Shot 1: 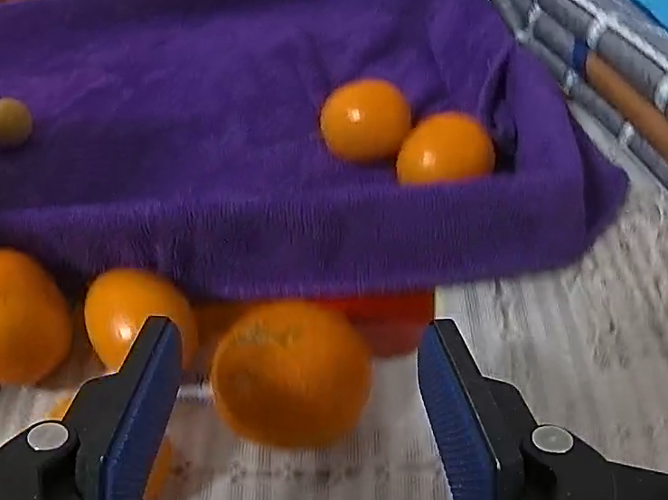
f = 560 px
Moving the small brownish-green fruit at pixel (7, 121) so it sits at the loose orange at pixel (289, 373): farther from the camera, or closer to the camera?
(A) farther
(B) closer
(B) closer
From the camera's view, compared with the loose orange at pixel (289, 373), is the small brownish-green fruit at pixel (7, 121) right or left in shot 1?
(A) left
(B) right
(A) left
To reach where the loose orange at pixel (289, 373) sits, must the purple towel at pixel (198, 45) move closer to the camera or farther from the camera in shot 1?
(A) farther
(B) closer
(B) closer
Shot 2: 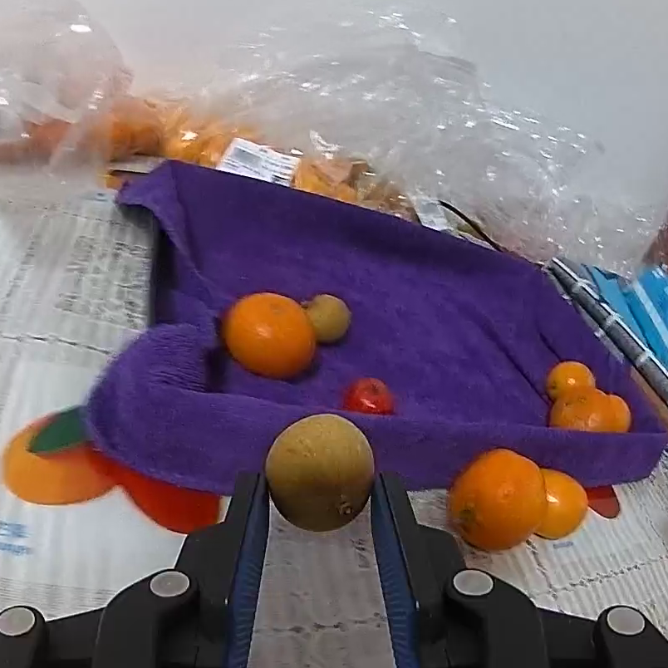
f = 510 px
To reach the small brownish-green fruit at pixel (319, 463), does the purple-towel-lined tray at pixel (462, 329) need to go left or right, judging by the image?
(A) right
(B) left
(B) left
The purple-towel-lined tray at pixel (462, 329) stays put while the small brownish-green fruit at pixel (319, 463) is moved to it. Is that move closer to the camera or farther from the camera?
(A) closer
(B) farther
(B) farther
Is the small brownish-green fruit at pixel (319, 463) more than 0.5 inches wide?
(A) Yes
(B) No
(A) Yes
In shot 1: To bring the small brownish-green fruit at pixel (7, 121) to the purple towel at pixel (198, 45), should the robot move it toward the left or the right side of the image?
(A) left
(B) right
(B) right
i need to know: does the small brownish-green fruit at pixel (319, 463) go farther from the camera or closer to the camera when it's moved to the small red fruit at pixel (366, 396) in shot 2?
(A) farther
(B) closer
(A) farther
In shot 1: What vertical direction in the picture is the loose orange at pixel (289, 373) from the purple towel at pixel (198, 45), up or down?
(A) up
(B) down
(B) down
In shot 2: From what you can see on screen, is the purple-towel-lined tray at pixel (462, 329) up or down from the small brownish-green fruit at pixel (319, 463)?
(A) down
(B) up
(B) up
